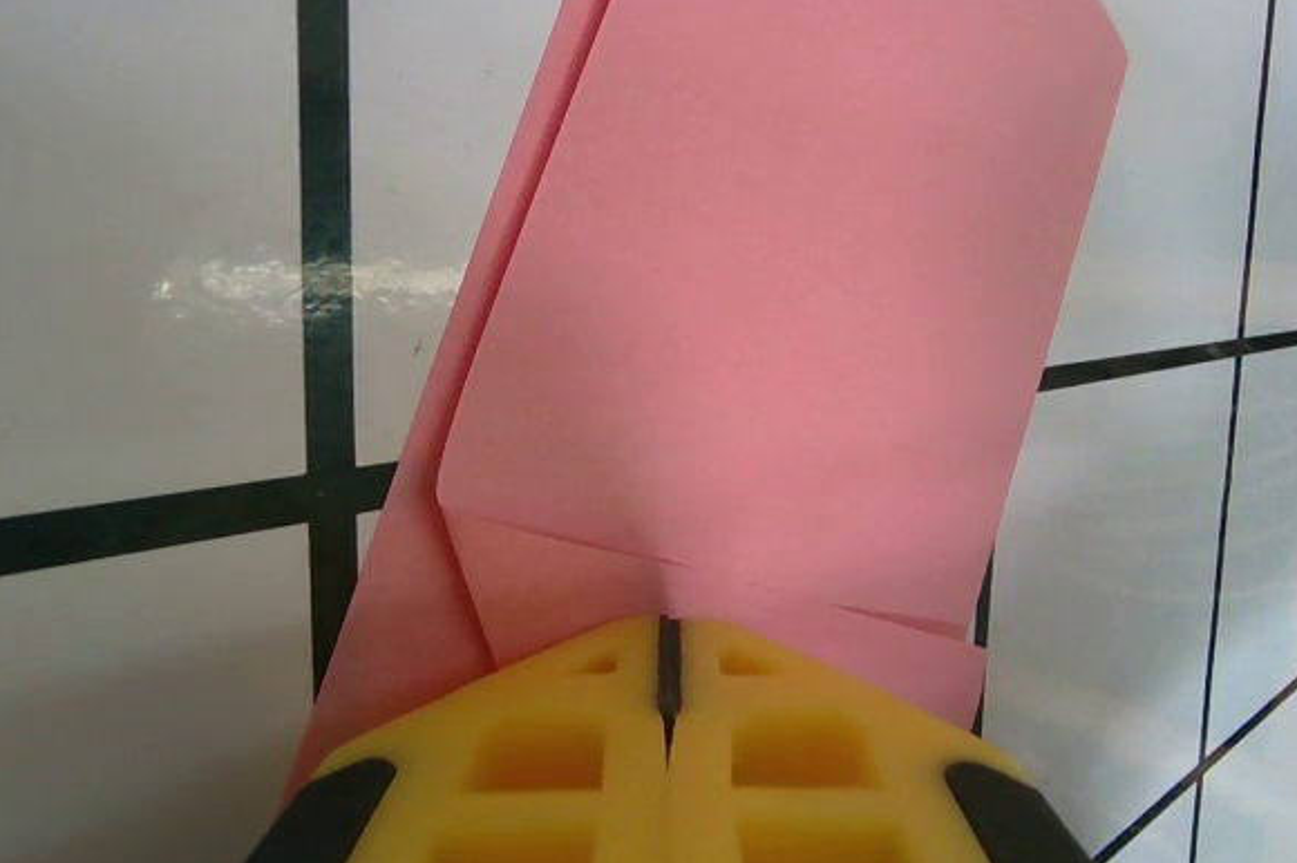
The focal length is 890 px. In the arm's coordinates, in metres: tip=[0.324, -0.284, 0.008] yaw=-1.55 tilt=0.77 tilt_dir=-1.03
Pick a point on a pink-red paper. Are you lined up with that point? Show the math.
Pink-red paper: pixel (752, 329)
Going straight down, the gripper lands at: (654, 654)
Error right in the image: about 0.014 m
Error up in the image: about 0.035 m
Image right, in the arm's axes = (cos(yaw), sin(yaw)) = (cos(-1.55), sin(-1.55)) = (0.021, -1.000)
Image up, in the arm's axes = (-sin(yaw), cos(yaw)) = (1.000, 0.021)
Move = error right * image right + error up * image up = 0.014 * (0.021, -1.000) + 0.035 * (1.000, 0.021) = (0.035, -0.013) m
New position = tip + move = (0.324, -0.284) + (0.035, -0.013) = (0.359, -0.297) m
Length of the move = sqrt(0.035^2 + (-0.013)^2) = 0.037 m
Lined up (within 0.02 m)? 0.037 >= 0.02, so no
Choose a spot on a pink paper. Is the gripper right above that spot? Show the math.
Pink paper: pixel (542, 586)
Going straight down, the gripper lands at: (654, 654)
Error right in the image: about -0.014 m
Error up in the image: about 0.011 m
Image right, in the arm's axes = (cos(yaw), sin(yaw)) = (cos(-1.55), sin(-1.55)) = (0.021, -1.000)
Image up, in the arm's axes = (-sin(yaw), cos(yaw)) = (1.000, 0.021)
Move = error right * image right + error up * image up = -0.014 * (0.021, -1.000) + 0.011 * (1.000, 0.021) = (0.011, 0.014) m
New position = tip + move = (0.324, -0.284) + (0.011, 0.014) = (0.335, -0.270) m
Length of the move = sqrt(0.011^2 + 0.014^2) = 0.018 m
Lined up (within 0.02 m)? 0.018 < 0.02, so yes
